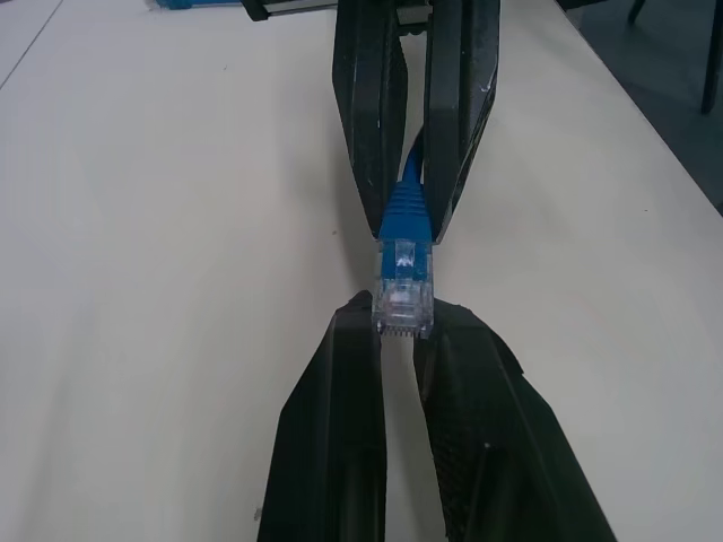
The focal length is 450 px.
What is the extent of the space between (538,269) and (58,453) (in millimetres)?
180

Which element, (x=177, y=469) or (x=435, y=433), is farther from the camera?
(x=177, y=469)

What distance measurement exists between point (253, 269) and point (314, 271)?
0.085ft

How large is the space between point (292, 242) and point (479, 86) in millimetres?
109

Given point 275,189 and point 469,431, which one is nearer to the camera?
point 469,431

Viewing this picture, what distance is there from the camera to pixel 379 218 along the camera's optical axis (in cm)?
10.0

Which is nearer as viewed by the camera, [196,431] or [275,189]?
[196,431]

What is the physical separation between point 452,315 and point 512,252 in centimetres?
9.2

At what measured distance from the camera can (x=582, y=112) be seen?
0.669 ft

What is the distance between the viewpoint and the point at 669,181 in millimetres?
174

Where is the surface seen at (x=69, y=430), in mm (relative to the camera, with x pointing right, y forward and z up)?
(-104, 155, -56)

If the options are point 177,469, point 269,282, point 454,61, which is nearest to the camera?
point 454,61

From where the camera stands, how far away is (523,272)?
0.159m

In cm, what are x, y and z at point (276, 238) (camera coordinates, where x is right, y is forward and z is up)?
(-3.6, 18.7, 1.4)

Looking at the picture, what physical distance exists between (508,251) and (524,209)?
22mm

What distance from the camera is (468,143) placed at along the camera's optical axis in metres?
0.093

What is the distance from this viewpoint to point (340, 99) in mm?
104

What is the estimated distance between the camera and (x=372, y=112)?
0.099 metres

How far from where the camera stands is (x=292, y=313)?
16.5 centimetres

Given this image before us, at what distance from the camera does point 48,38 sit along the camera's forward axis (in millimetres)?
357

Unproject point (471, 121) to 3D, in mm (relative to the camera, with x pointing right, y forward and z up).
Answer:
(23, 93, 32)

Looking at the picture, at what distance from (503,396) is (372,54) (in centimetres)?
8.0

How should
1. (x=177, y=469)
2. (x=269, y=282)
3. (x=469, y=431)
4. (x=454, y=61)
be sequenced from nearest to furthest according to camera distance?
1. (x=469, y=431)
2. (x=454, y=61)
3. (x=177, y=469)
4. (x=269, y=282)
